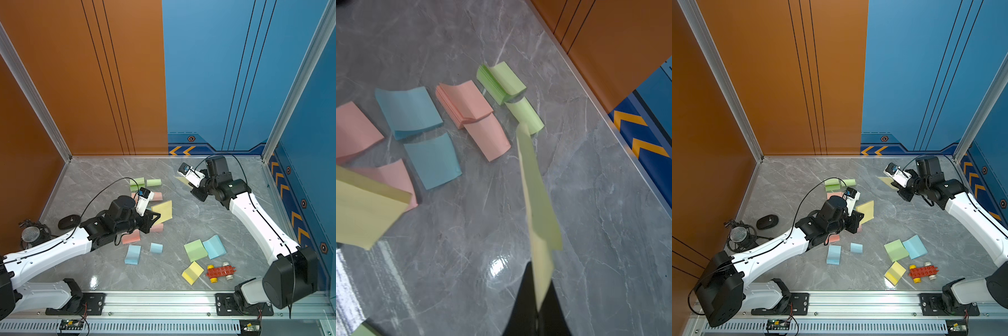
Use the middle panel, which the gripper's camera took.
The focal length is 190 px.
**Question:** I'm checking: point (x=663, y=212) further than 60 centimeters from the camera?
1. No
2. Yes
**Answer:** 1. No

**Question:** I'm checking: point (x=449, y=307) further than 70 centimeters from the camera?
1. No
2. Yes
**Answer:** 1. No

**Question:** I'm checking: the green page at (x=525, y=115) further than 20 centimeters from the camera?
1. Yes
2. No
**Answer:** 1. Yes

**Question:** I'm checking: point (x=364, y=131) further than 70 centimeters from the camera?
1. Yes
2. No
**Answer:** 2. No

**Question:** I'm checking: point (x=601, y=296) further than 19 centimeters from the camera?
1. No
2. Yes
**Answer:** 2. Yes

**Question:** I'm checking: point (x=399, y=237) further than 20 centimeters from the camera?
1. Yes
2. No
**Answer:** 1. Yes

